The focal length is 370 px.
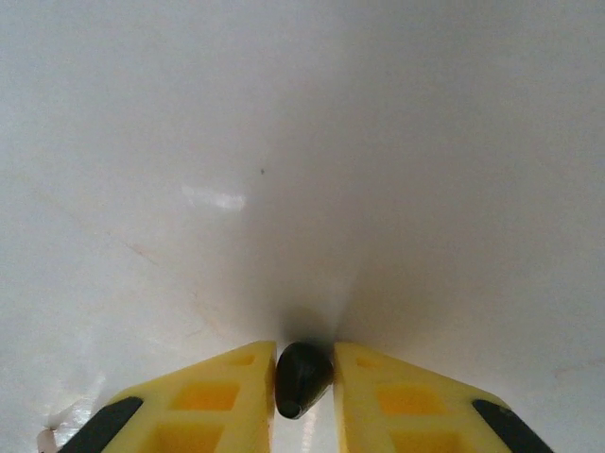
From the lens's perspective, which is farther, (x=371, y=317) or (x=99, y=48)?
(x=371, y=317)

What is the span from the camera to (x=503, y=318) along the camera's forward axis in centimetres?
7.6

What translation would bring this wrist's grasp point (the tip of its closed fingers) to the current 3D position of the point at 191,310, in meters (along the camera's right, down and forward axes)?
(-0.030, -0.012, 0.003)

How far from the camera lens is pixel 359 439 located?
0.184ft

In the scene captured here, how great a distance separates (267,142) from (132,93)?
0.086 feet

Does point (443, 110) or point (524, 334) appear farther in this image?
point (524, 334)

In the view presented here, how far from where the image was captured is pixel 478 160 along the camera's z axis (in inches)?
2.38

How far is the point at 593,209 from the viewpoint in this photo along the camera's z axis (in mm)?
61

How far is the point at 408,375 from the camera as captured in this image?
0.07 metres

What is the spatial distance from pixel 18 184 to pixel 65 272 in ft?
0.09

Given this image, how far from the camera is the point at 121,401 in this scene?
0.06m

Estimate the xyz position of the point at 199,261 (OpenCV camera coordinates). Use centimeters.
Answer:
(-2.3, 0.9, 8.6)

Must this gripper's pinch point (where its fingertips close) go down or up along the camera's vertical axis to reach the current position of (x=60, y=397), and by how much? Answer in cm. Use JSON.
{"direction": "down", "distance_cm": 3.3}

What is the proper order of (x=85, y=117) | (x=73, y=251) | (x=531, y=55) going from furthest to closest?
(x=73, y=251)
(x=85, y=117)
(x=531, y=55)

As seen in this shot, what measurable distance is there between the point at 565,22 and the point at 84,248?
104 mm

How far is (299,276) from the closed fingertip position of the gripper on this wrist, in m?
0.03

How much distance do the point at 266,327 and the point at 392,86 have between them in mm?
64

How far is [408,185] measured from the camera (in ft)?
0.21

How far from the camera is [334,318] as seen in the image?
8.7cm

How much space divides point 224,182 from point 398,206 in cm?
3.4

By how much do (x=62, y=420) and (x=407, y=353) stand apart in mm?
150

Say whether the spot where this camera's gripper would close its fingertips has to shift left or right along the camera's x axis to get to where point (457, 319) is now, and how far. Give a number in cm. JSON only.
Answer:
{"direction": "right", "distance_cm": 3.2}

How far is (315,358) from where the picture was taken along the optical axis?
8.5 cm

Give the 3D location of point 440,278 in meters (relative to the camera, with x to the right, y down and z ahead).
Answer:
(0.029, 0.011, 0.075)

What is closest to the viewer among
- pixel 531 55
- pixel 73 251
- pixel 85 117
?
pixel 531 55

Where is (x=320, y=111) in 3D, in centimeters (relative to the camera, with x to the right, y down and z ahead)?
(0.4, -1.9, 6.2)
